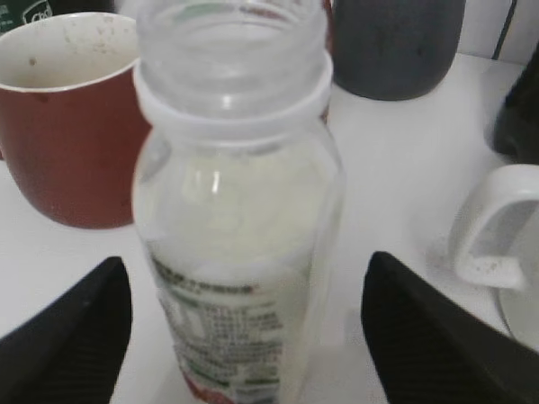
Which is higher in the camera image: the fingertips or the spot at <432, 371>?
The fingertips.
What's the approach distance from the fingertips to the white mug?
0.072 meters.
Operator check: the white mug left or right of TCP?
Right.
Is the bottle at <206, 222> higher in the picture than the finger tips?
Yes.
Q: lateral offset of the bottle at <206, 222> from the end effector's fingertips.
0.009 meters left.
